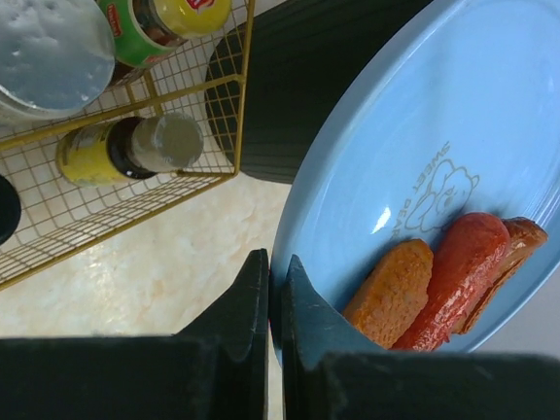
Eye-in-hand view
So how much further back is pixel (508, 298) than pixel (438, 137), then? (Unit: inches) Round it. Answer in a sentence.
Pixel (508, 298) is 3 in farther back.
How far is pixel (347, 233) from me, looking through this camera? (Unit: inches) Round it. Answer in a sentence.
I'd say 6 in.
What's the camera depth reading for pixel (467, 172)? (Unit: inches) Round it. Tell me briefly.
7 in.
